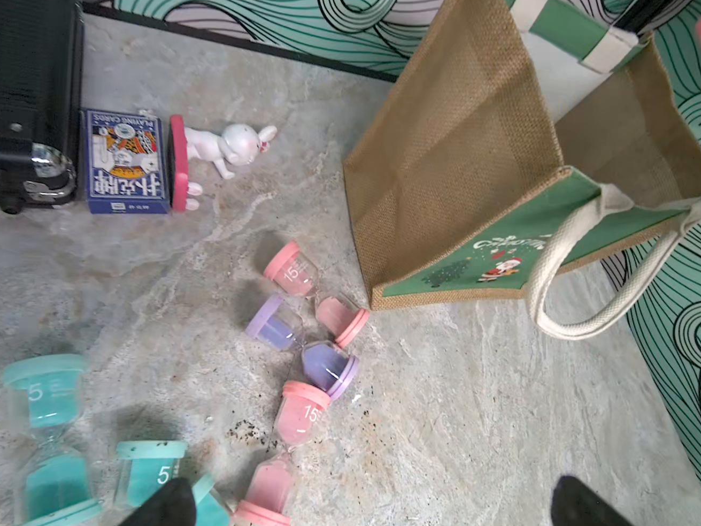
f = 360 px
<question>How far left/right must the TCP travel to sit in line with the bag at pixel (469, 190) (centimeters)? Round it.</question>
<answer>I'd say 8 cm right.</answer>
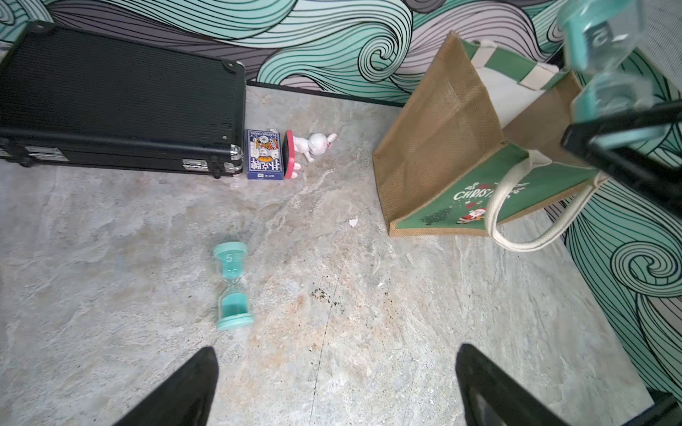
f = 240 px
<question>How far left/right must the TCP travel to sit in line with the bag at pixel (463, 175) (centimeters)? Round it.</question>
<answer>I'd say 16 cm right.</answer>
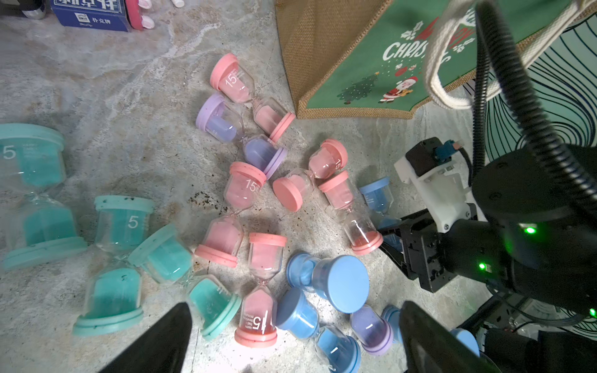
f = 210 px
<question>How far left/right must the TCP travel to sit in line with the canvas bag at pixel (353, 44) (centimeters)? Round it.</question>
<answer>I'd say 5 cm right.</answer>
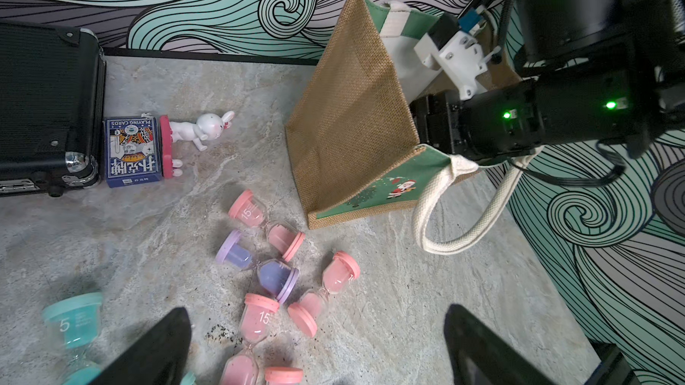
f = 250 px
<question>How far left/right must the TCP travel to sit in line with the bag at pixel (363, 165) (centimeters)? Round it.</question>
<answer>I'd say 5 cm right.</answer>
